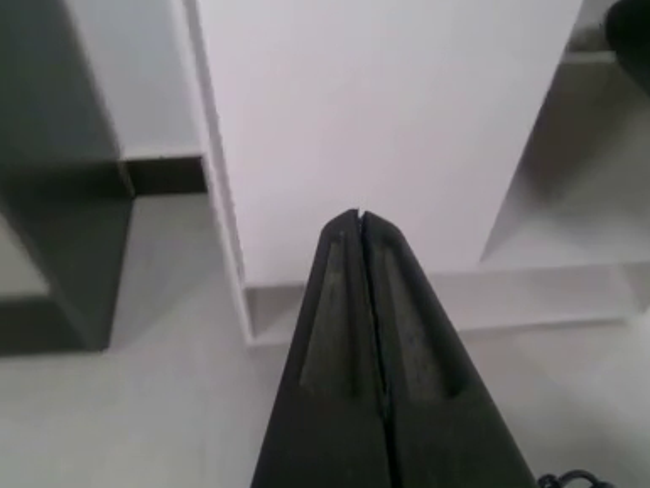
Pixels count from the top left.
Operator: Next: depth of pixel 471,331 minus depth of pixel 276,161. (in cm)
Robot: 19.5 cm.
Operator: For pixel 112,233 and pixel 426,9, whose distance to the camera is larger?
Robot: Pixel 112,233.
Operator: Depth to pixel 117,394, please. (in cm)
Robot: 45.4 cm.
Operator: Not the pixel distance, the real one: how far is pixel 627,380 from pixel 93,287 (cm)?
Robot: 46.1 cm.
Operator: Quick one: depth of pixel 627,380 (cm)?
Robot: 48.0 cm.
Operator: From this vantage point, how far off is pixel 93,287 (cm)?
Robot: 45.2 cm.
